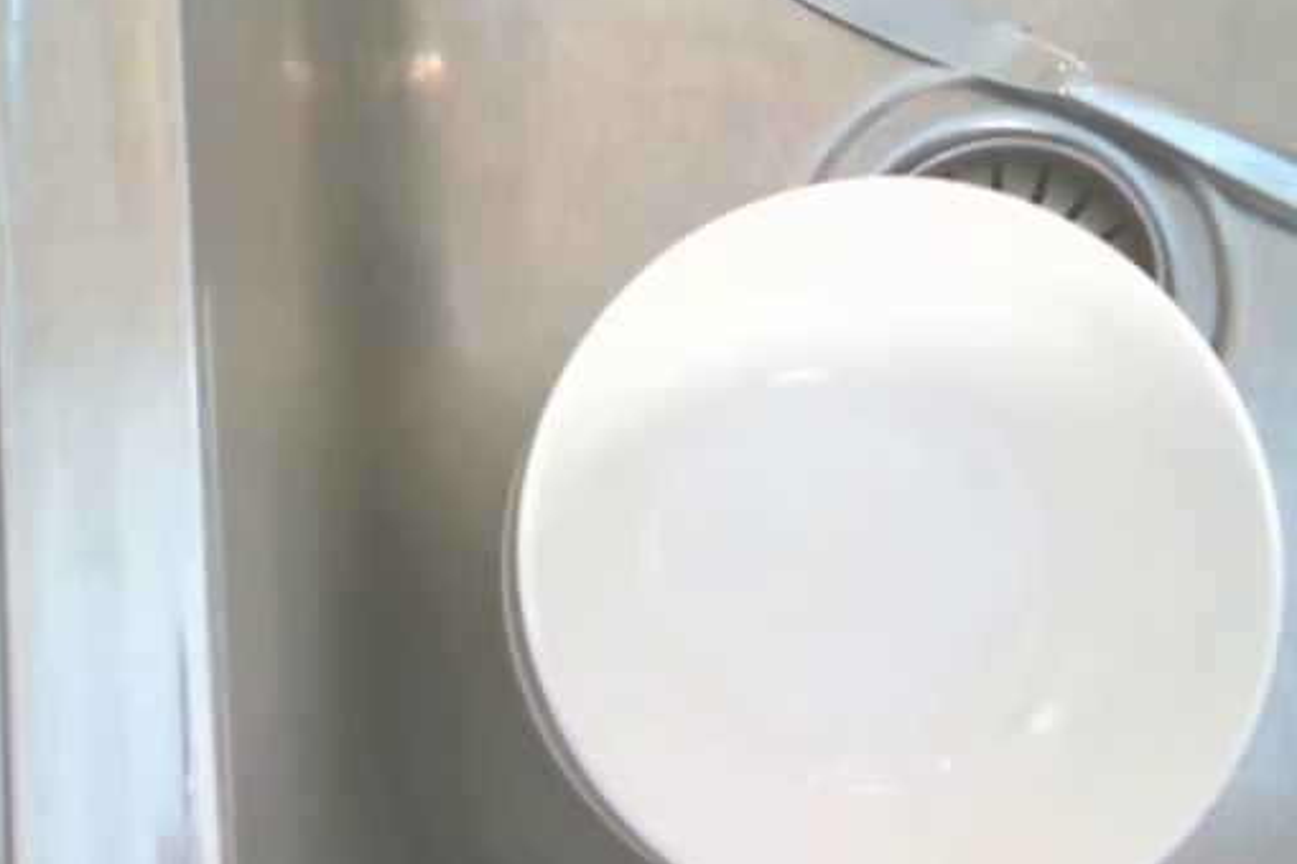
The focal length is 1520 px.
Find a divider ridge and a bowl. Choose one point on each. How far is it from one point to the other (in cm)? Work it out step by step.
Divider ridge: pixel (87, 472), depth: about 21.9 cm
Bowl: pixel (895, 559), depth: about 33.2 cm
Offset across the image: about 14.6 cm
Depth offset = 33.2 - 21.9 = 11.3 cm
Distance = sqrt(offset across the image^2 + depth offset^2) = sqrt(14.6^2 + 11.3^2) = 18.5 cm
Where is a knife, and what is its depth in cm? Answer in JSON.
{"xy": [992, 44], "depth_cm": 42.9}
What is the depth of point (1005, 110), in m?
0.428
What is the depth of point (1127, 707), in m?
0.315
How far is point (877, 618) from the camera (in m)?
0.331
